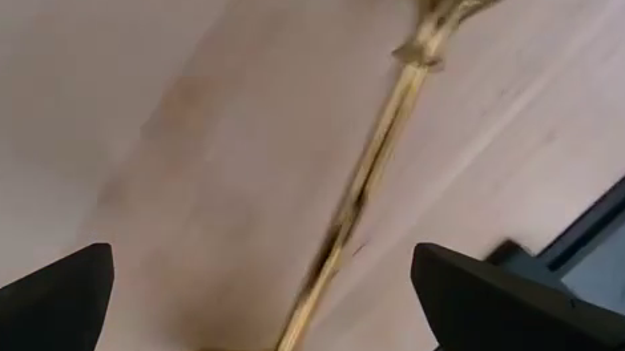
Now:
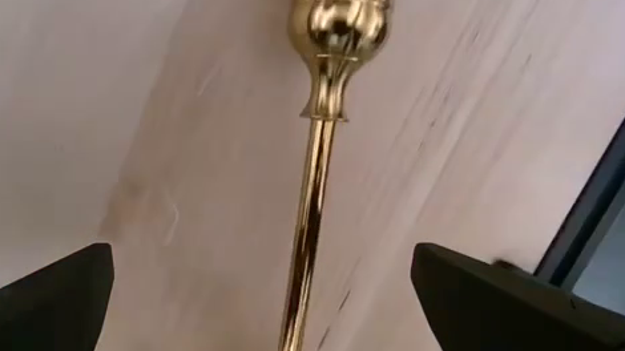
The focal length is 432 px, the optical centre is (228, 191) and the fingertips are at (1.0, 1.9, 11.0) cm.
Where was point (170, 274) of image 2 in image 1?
[203, 193]
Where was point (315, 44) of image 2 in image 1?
out of view
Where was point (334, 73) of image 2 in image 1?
[448, 12]
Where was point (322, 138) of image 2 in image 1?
[407, 89]
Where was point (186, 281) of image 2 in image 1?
[216, 203]
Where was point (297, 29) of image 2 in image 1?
out of view
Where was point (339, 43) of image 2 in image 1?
out of view
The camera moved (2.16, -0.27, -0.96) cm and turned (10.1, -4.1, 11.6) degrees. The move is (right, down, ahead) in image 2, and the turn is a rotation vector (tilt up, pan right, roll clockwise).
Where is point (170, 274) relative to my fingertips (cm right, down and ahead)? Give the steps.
Match in image 1: (203, 193)
Lens distortion: small
With the camera's turn undone = (203, 193) rotated by (-10.1, 4.1, -11.6) degrees = (242, 271)
Disparity in x = 242 - 170 = 72 px
Pixels from centre = 242 - 228 = 14 px
Depth = (focal length * move right - pixels from centre * move ahead) / disparity = (432 * 2.16 - 14 * (-0.96)) / 72 = (933.12 - (-13.44)) / 72 = 946.56 / 72 = 13.1 cm
Right of the camera = (x - centre x) * depth / focal length = (170 - 228) * 13.1 / 432 = -1.8 cm
Down from the camera = (y - centre y) * depth / focal length = (274 - 191) * 13.1 / 432 = 2.5 cm
From the fingertips = (right, down, depth) - fingertips = (-1.8, 2.5, 13.1) - (1.0, 1.9, 11.0) = (-2.8, 0.6, 2.1) cm
Would closing now pinch that exact spot? no
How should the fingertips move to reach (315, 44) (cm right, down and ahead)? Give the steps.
Match in image 1: out of view, so can't triangulate
Depth by eye: about 10.5 cm
Right of the camera = (x - centre x) * depth / focal length = (315 - 228) * 10.5 / 432 = 2.1 cm
Down from the camera = (y - centre y) * depth / focal length = (44 - 191) * 10.5 / 432 = -3.6 cm
From the fingertips = (right, down, depth) - fingertips = (2.1, -3.6, 10.5) - (1.0, 1.9, 11.0) = (1.1, -5.5, -0.5) cm
Would closing now pinch that exact spot? no
